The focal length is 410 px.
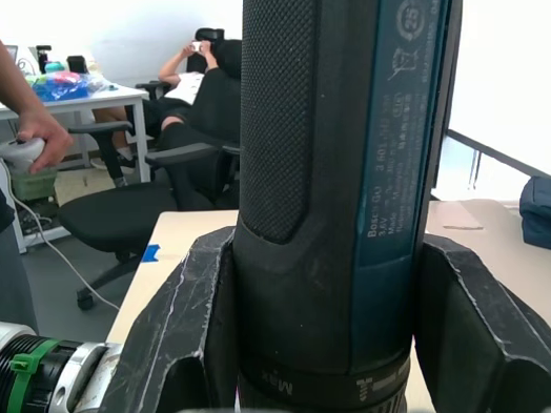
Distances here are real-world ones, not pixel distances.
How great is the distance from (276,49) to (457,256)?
0.047 metres

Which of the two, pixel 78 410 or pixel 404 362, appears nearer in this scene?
pixel 404 362

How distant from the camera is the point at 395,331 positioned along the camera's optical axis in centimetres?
7.6

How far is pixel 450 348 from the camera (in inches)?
2.68

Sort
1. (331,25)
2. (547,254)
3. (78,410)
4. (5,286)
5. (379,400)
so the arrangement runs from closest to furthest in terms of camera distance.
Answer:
1. (331,25)
2. (379,400)
3. (78,410)
4. (547,254)
5. (5,286)

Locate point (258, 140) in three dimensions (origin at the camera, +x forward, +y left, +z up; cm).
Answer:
(6.7, 0.3, 1.1)

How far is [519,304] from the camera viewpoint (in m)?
0.062

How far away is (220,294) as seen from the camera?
69mm

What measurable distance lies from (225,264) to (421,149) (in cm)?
3.9

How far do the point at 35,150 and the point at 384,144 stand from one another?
745mm

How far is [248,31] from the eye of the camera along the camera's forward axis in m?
0.066

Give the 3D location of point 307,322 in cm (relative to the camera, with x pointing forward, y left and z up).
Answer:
(7.1, -0.6, -2.0)

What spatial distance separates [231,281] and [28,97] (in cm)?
79.7

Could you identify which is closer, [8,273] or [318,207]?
[318,207]

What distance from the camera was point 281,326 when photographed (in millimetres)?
73

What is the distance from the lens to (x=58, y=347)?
0.850 feet

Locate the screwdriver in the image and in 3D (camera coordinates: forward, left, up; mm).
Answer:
(345,155), at (59, -10, 8)

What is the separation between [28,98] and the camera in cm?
72.1
